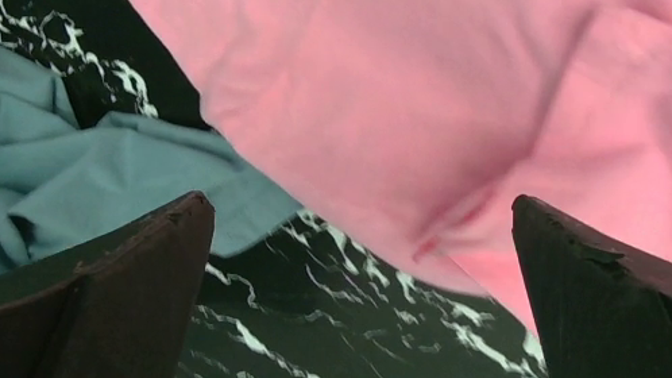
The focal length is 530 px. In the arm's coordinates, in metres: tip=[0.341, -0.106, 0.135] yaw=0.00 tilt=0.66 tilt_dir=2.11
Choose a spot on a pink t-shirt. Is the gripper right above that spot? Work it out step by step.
Pink t-shirt: at (435, 14)
Where the gripper would land: (456, 111)
Gap right in the picture ≈ -0.013 m
Gap up in the picture ≈ 0.046 m
Picture right, in the arm's axes = (cos(yaw), sin(yaw)) = (cos(0.00), sin(0.00)) = (1.000, 0.000)
Picture up, in the arm's axes = (-sin(yaw), cos(yaw)) = (0.000, 1.000)
Move = gap right × picture right + gap up × picture up = -0.013 × (1.000, 0.000) + 0.046 × (0.000, 1.000) = (-0.013, 0.046) m
Target = tip + move = (0.341, -0.106) + (-0.013, 0.046) = (0.328, -0.060) m
Distance to move = √((-0.013)² + 0.046²) = 0.048 m
Lined up (within 0.02 m)? 0.048 ≥ 0.02, so no
